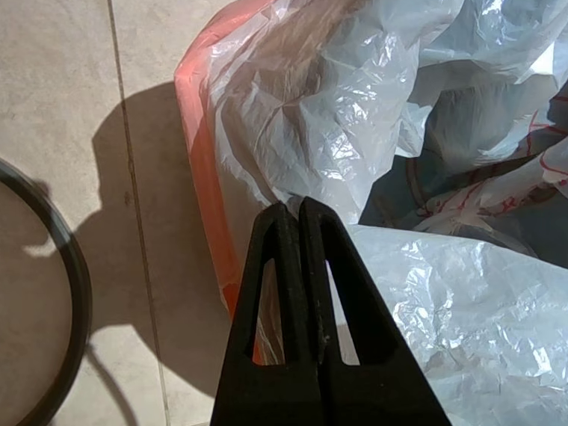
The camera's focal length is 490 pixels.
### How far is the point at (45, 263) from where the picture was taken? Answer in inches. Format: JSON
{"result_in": 13.9}

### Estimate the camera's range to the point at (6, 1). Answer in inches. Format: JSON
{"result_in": 13.8}

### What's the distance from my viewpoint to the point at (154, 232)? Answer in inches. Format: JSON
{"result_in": 15.0}

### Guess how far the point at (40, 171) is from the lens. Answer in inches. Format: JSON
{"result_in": 13.9}

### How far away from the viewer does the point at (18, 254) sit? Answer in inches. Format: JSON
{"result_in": 13.6}

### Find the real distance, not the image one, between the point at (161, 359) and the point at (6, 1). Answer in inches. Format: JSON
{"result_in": 11.5}

